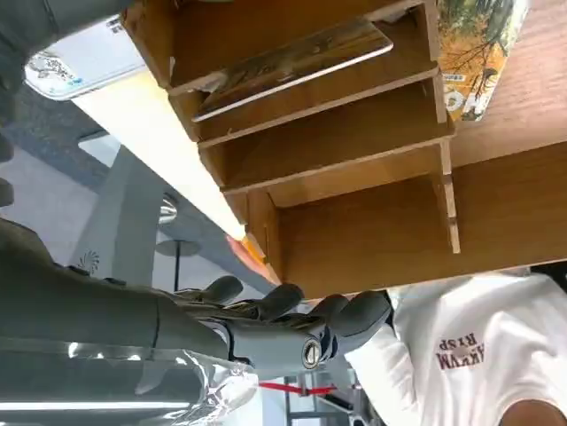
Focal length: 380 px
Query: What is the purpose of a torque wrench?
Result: A torque wrench is used to tighten a fastener to a specified torque.
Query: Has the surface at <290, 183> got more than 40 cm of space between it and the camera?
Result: no
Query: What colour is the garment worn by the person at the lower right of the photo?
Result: The garment is white.
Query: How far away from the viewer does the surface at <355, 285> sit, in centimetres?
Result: Somewhere near 21.8 cm.
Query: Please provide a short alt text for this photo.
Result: A dark robotic hand is seen beside a wooden shelf unit with several compartments, with a person standing nearby.
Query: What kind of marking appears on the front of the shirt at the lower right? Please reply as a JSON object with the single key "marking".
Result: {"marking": "dark reddish printed lettering"}
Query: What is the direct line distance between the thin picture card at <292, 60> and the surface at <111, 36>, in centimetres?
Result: Straight line: 11.3 cm.
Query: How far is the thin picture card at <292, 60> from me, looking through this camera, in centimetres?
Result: Around 12.1 cm.
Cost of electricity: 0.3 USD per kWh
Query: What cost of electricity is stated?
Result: The stated cost of electricity is 0.3 USD per kWh.
